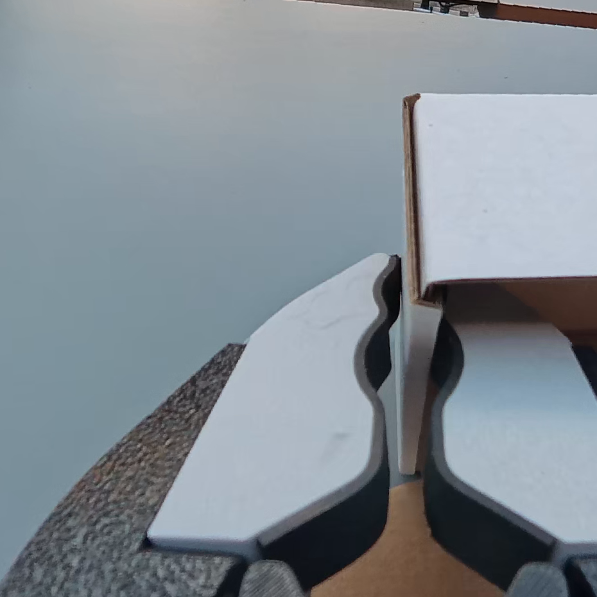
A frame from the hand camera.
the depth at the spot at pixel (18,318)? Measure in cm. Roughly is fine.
The depth is 20 cm.
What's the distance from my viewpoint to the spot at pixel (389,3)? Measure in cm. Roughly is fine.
Somewhere near 33 cm.
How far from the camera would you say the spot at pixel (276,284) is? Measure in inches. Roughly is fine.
Its depth is about 8 in.
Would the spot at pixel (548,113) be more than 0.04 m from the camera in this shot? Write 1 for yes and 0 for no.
1
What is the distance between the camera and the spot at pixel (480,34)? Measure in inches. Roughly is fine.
12 in.
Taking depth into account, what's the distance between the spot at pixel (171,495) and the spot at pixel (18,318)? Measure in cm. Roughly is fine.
It comes to 15 cm.
